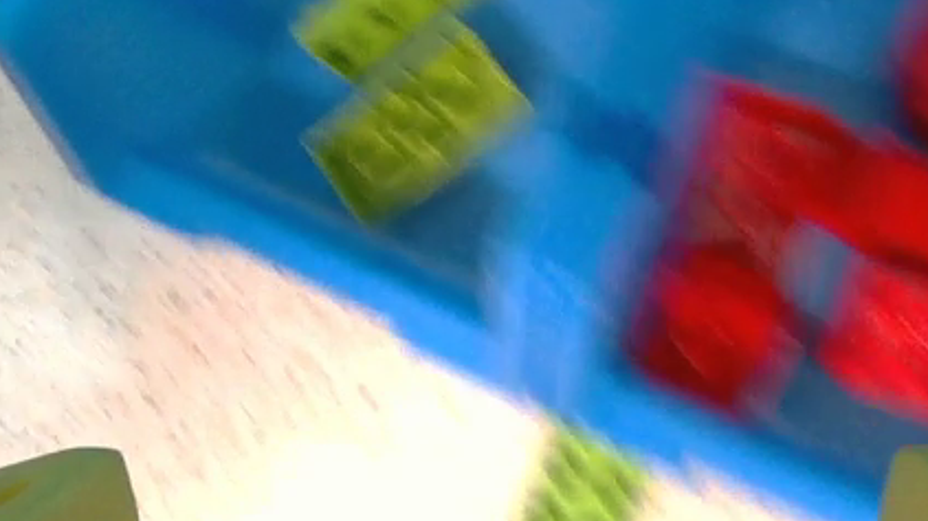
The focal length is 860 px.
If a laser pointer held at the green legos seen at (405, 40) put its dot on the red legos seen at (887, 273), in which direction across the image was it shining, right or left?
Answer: right
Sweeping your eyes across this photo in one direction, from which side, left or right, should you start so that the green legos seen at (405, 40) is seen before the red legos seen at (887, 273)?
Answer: left
